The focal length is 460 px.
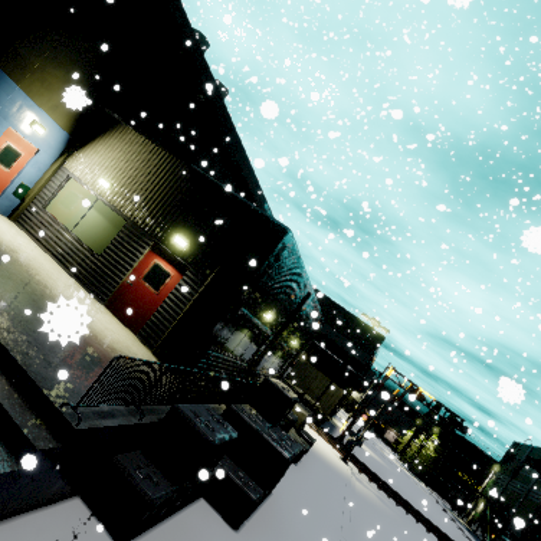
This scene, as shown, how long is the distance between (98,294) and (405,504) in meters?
34.2

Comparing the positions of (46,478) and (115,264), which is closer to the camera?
(46,478)

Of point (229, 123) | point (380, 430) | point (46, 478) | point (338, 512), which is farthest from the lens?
point (380, 430)

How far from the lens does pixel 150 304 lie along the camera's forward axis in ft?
43.5

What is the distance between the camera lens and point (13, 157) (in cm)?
1357

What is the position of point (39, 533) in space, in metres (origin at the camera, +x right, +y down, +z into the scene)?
(-3.00, 3.36, 5.79)

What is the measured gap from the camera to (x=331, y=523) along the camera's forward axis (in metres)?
17.4

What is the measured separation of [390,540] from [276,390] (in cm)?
1489

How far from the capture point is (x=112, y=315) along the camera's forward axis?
43.6 feet

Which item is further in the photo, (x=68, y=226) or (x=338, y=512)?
(x=338, y=512)

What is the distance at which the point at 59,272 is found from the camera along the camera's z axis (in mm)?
13099

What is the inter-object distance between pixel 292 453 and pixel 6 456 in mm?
8437

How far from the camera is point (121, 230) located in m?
13.9

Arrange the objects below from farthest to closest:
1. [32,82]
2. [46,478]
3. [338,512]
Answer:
[338,512], [32,82], [46,478]

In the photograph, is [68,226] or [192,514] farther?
[68,226]

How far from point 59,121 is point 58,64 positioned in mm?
1906

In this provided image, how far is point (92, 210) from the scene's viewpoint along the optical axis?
1445cm

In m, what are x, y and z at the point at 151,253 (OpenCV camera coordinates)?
(-3.68, -0.54, 13.65)

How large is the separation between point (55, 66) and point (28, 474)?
1195 cm

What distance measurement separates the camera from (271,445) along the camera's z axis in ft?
38.4

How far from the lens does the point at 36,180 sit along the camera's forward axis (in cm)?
1469

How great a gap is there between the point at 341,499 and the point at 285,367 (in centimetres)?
758

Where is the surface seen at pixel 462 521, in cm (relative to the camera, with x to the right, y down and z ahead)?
(2818, 3759, 7670)
